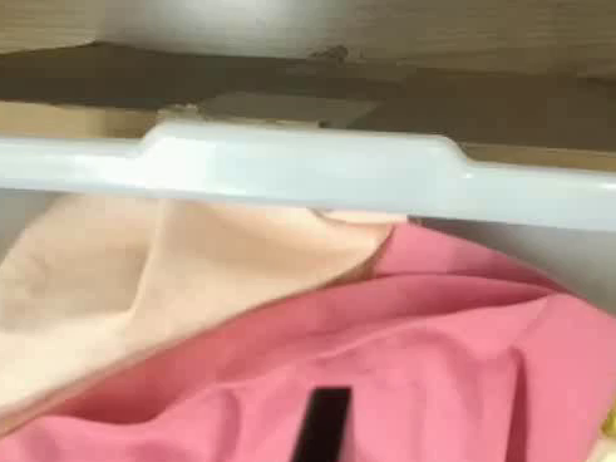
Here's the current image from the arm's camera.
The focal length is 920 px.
- How far away from the viewer does the peach cloth at column 126, row 301 sit? Round it.
- About 30 centimeters.
- Find the distance between the spot at column 424, row 1 and the camera. Round it.
- About 56 centimeters.
- What is the distance between the camera and the white container at column 325, row 161? Round it.
- About 23 centimeters.
- Please tell me the depth of the spot at column 394, row 121 as seen from the camera. Round it.
- About 32 centimeters.
- The peach cloth at column 126, row 301 from the spot at column 371, row 418, distance? Round it.
- About 9 centimeters.
- Compute the depth of the spot at column 132, row 231 in camera coordinates. Round it.
- About 31 centimeters.
- I want the one farther from the camera, the spot at column 240, row 168 or the spot at column 117, row 301.
- The spot at column 117, row 301.
- In this picture, how far from the camera is the spot at column 310, row 101? Round it.
- About 38 centimeters.
